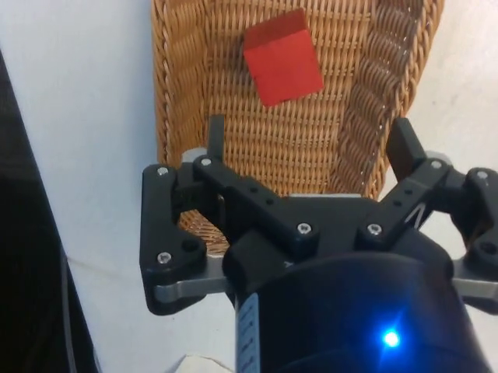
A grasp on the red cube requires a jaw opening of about 0.05 m.
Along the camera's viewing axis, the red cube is 0.35 m out.
